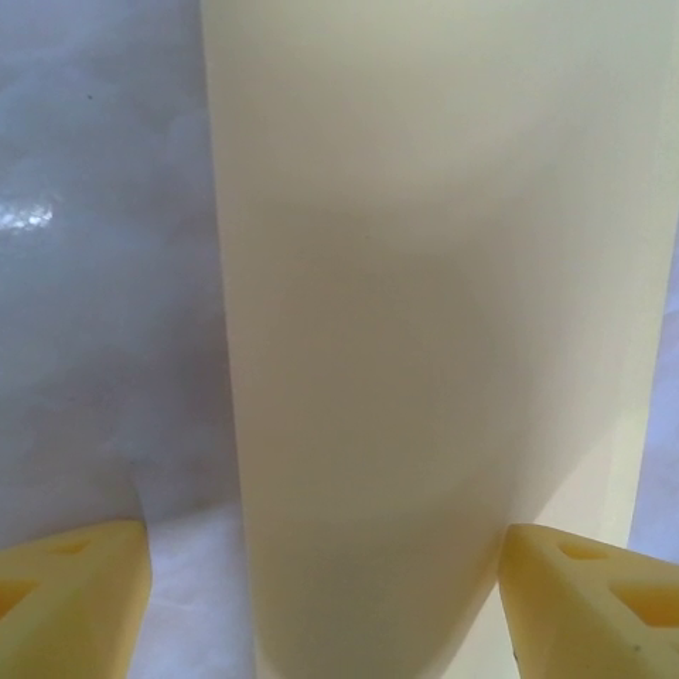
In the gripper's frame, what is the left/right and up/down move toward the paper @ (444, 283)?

1.9 centimeters to the right and 4.1 centimeters up

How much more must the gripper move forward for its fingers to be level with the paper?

1.7 centimeters

